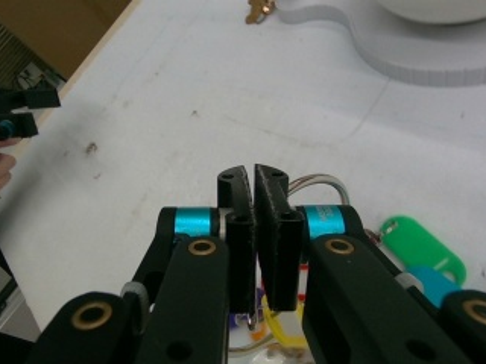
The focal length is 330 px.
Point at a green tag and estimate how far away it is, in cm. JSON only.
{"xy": [413, 244], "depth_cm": 18.0}
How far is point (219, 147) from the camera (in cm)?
30.1
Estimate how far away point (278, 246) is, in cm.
8.1
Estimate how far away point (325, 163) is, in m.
0.239
